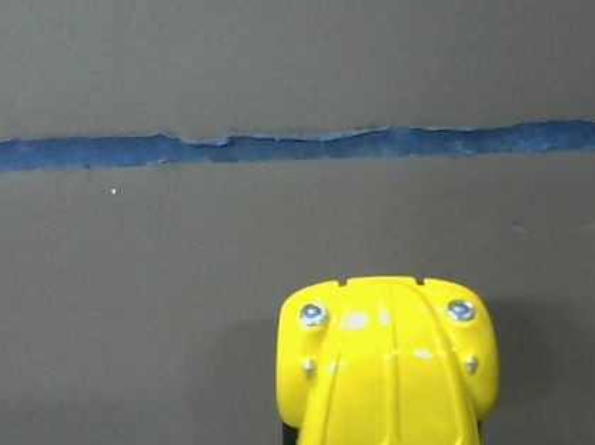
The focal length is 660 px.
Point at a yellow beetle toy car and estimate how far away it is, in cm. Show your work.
Position in the image: (387, 372)
Opposite edges: (276, 383), (497, 383)
Size in the image = 497 - 276 = 221 px
Physical size ~ 4.8 cm
Depth = focal length * physical size / size in the image = 660 * 4.8 / 221 = 14.3 cm
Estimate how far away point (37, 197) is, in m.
0.198
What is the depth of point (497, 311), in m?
0.208
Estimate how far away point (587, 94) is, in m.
0.207
